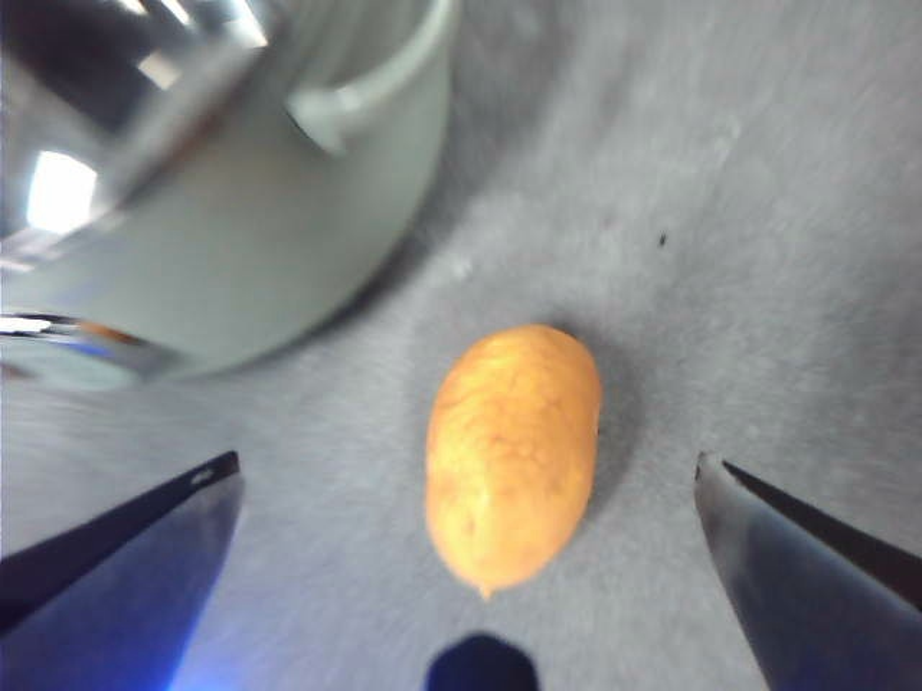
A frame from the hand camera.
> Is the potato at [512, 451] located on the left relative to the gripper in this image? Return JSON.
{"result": false}
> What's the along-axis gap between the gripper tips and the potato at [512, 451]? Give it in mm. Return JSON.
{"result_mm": 57}
